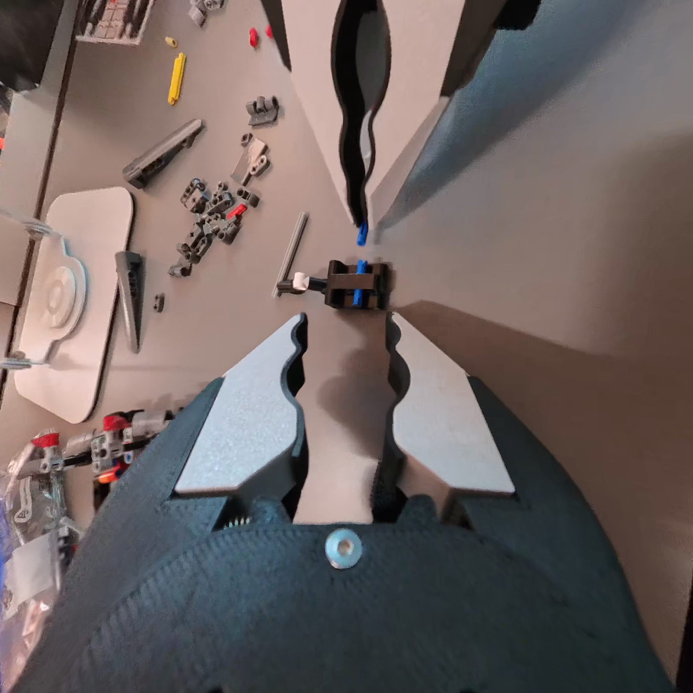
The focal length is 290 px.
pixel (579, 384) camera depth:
12.0cm
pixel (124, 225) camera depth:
26.8cm
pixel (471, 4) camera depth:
7.7cm
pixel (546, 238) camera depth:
13.0cm
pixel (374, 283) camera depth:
14.6cm
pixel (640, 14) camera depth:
12.3cm
